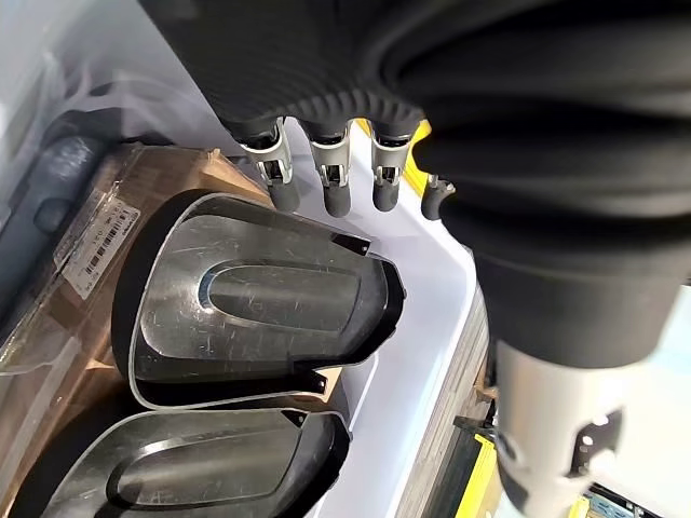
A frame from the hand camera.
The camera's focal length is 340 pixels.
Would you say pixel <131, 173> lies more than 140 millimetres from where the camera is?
yes
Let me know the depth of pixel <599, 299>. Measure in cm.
5.0 centimetres or so.
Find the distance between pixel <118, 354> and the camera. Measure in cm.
19.8 centimetres or so.
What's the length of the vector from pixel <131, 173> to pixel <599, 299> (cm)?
Roughly 33.3 centimetres.
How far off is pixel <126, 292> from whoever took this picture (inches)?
7.7 inches from the camera.
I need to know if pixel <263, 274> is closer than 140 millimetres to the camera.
no
